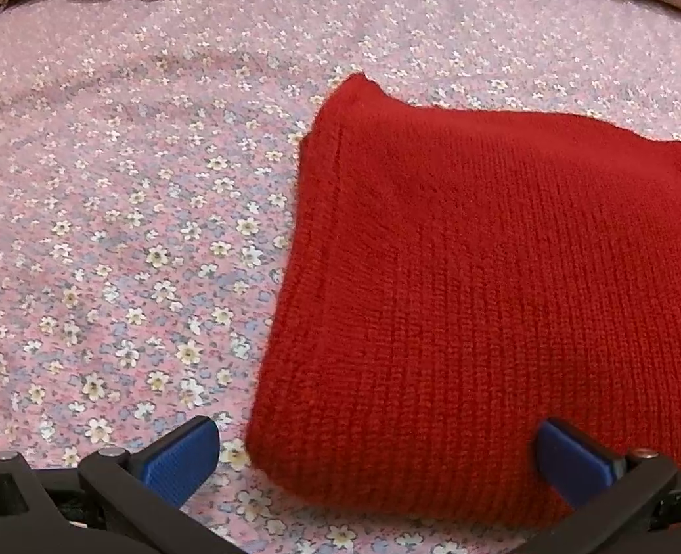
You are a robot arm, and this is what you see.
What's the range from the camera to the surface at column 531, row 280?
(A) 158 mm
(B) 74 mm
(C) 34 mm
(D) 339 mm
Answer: A
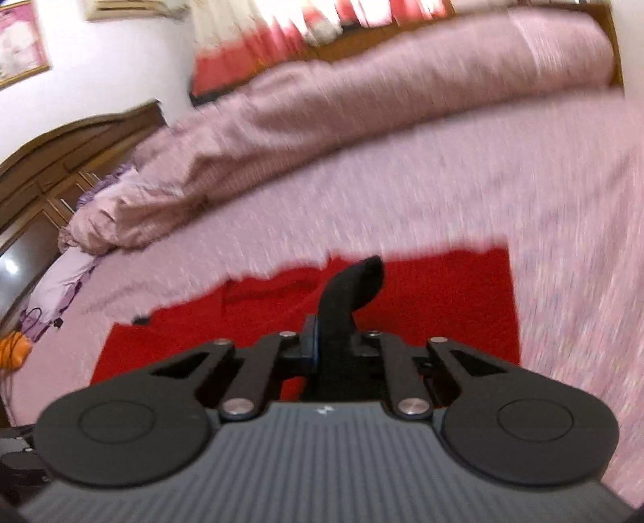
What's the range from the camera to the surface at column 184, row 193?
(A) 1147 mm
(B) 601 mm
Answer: B
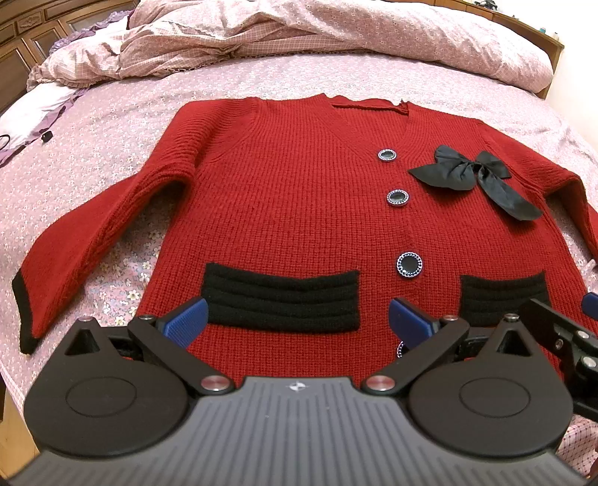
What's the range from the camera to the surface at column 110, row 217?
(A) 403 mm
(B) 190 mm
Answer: B
